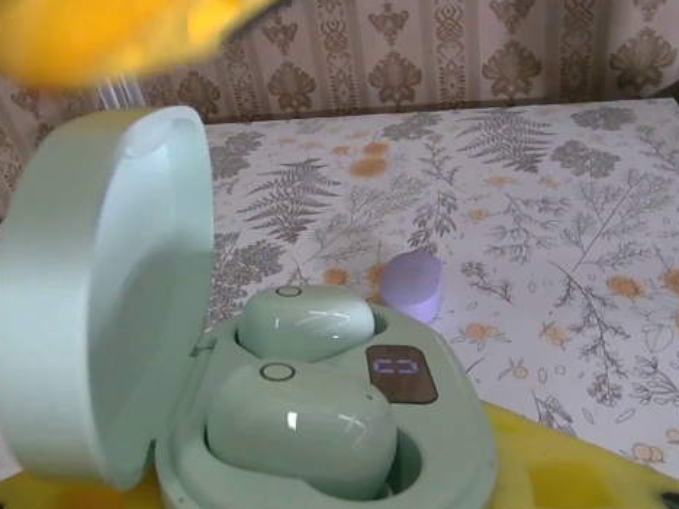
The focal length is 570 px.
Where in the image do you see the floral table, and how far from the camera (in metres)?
(576,213), 0.460 metres

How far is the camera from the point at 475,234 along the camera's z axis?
1.508 ft

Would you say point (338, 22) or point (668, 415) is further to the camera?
point (338, 22)

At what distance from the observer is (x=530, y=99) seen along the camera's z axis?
0.691 metres

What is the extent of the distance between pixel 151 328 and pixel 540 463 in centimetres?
5.5

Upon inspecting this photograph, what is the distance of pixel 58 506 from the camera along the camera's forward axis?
0.205ft

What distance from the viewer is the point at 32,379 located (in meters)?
0.046

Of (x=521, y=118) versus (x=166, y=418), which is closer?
(x=166, y=418)

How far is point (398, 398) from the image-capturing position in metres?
0.071

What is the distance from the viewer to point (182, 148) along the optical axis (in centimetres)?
8.4

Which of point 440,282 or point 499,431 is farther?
point 440,282

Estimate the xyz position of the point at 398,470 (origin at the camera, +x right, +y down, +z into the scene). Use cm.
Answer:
(0.7, 2.4, 6.5)

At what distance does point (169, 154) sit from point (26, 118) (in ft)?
2.282

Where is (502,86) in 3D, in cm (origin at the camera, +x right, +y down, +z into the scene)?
(19.9, -20.6, 68.8)

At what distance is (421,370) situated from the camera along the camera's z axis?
7.8cm

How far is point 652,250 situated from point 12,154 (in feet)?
2.175

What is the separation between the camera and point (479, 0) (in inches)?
24.95

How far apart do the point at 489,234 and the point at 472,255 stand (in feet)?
0.104

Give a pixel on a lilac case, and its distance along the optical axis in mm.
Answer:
[411, 283], 385 mm
